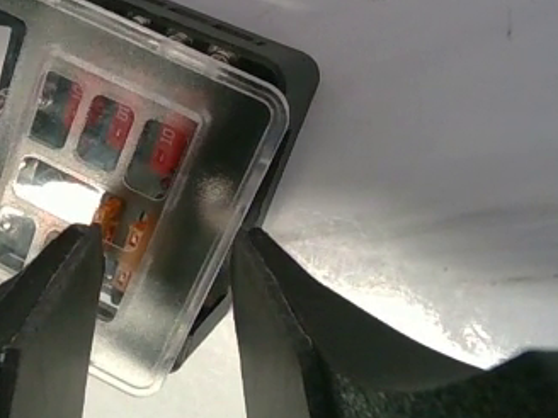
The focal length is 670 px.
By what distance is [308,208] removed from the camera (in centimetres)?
18.3

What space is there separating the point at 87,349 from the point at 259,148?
5.2 centimetres

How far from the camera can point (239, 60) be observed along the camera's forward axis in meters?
0.14

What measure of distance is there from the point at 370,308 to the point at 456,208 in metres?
0.04

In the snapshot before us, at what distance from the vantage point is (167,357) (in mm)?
155

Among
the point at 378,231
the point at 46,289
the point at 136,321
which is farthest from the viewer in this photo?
the point at 378,231

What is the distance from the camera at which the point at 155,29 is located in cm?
14.4

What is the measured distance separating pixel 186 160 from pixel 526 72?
8.1 cm

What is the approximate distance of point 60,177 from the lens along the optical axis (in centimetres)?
14.5

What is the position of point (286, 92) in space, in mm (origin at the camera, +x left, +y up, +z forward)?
(-1, 25, 143)

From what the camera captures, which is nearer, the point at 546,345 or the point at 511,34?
the point at 511,34

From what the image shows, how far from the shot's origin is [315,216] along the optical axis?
0.18 metres

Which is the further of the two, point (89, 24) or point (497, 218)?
point (497, 218)

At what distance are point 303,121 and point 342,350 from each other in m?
0.10

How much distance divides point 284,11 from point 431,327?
0.09 m

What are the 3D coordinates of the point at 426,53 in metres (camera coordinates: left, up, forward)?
(-0.035, 0.037, 0.164)

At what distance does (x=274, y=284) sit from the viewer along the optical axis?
0.11 metres

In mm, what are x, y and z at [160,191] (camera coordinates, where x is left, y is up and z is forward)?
(26, 4, 142)

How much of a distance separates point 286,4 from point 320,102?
0.088 ft

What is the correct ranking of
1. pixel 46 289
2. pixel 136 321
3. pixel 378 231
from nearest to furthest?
pixel 46 289, pixel 136 321, pixel 378 231

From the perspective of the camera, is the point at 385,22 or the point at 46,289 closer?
the point at 46,289

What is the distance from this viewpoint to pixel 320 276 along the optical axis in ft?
0.61

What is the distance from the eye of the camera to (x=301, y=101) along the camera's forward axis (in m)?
0.16
